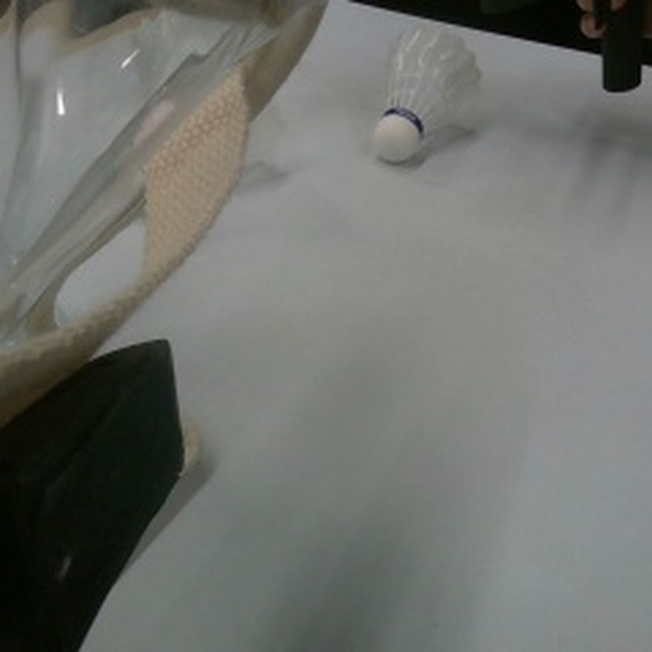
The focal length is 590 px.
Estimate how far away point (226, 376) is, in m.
0.20
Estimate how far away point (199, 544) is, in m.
0.16
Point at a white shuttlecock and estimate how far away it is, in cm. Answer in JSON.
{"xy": [436, 74], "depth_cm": 33.5}
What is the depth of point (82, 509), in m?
0.06
